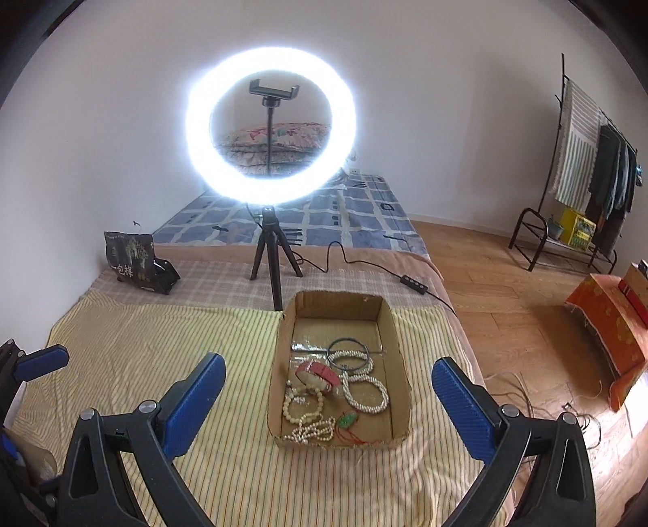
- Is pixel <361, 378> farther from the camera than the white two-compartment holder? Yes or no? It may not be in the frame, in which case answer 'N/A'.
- N/A
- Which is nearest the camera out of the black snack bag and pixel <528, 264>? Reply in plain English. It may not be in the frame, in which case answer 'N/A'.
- I'd say the black snack bag.
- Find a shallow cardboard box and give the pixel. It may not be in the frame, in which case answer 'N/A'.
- <391, 337>
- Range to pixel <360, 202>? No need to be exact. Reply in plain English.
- Roughly 43 in.
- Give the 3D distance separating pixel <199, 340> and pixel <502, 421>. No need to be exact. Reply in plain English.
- approx 18 in
